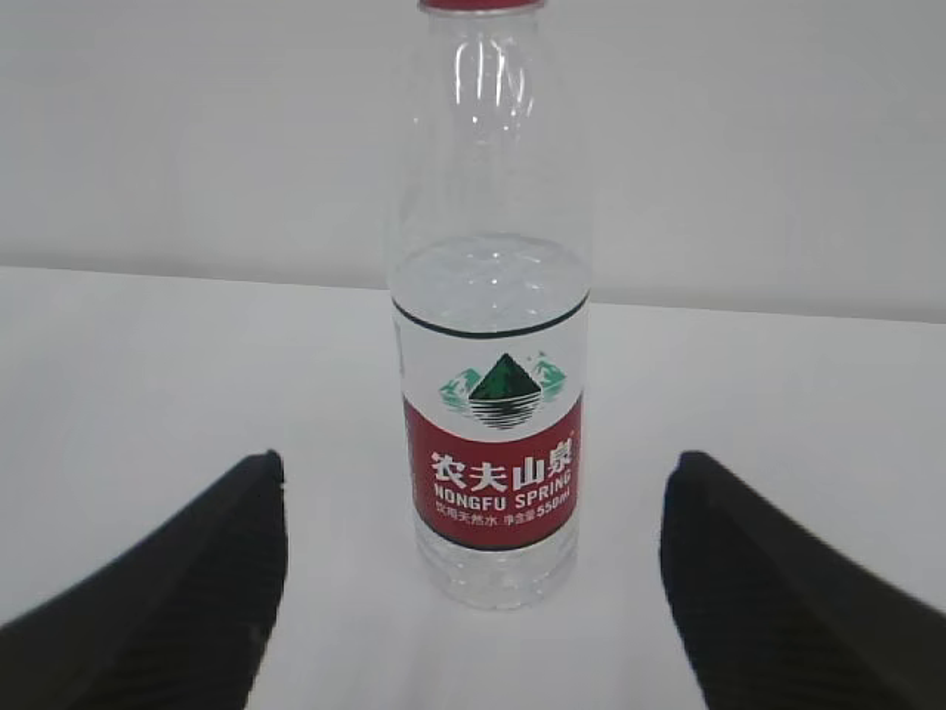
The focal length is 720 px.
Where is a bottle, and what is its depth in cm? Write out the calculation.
Pixel: (491, 235)
Endpoints: (393, 304), (586, 304)
Span in the image = 586 - 393 = 193 px
Actual span ≈ 5.7 cm
Distance = focal length × actual span / span in the image = 720 × 5.7 / 193 = 21.3 cm
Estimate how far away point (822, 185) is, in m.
0.412
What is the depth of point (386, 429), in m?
0.363
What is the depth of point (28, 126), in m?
0.475
